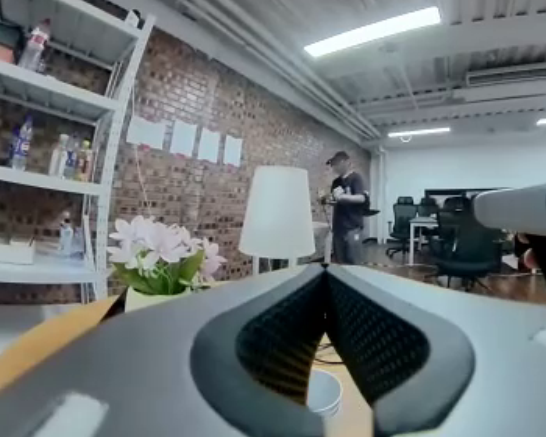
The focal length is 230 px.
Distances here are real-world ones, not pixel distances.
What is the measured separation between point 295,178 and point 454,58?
331.6cm

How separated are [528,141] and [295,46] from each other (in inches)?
194.97

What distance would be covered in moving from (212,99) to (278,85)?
1.066m

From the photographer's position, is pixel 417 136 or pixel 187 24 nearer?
pixel 187 24

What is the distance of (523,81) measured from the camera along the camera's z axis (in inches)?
61.77

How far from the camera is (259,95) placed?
250.1 centimetres

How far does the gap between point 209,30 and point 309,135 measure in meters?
2.029

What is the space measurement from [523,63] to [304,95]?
10.766 ft

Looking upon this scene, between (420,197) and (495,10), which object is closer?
(495,10)

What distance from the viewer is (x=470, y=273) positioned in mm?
1632

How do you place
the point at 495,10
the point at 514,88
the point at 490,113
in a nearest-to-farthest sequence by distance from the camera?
the point at 495,10, the point at 514,88, the point at 490,113

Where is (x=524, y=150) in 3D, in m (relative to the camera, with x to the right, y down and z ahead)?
(4.979, -0.999, 2.953)

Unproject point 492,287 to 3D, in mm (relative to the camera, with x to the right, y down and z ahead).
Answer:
(2433, 997, 2096)

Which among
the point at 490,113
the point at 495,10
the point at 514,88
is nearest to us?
the point at 495,10

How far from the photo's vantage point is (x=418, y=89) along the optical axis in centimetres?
288.5

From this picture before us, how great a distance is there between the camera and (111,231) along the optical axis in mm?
1641

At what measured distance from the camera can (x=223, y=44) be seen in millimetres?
2002

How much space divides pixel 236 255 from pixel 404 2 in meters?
3.070

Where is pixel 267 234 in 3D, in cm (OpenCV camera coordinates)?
(-1.0, 3.0, 44.1)

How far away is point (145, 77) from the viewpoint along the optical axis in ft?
5.152

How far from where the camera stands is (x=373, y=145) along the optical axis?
496.1 centimetres

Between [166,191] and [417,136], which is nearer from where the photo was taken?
[166,191]

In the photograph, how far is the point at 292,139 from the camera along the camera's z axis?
3.058m
